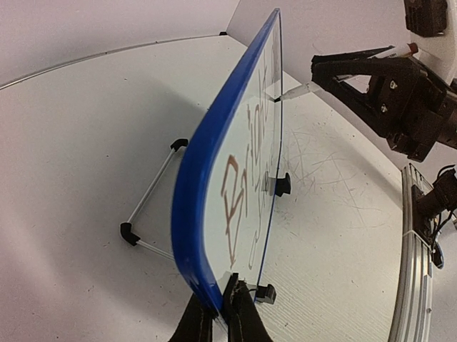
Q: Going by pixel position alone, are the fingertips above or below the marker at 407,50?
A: In the 2D image, the fingertips are below the marker at 407,50.
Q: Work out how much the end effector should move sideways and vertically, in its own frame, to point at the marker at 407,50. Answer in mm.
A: It's 142 mm to the right and 110 mm up in the gripper's frame.
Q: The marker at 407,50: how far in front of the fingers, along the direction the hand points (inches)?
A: 3.9 in along the approach axis.
